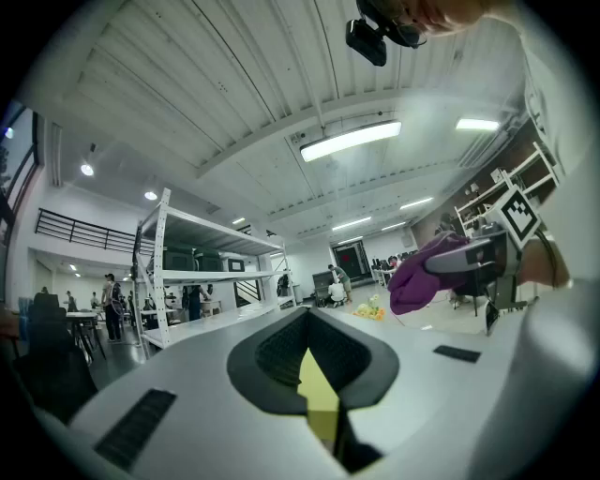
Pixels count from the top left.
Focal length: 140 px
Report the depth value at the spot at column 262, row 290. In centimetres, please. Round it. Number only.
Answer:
247
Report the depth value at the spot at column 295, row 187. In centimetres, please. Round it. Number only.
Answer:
251
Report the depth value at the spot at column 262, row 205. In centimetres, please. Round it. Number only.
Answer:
287
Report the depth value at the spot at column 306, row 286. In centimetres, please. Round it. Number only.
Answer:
556
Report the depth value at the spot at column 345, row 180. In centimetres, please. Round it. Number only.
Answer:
261
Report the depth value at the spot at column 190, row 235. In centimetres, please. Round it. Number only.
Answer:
116
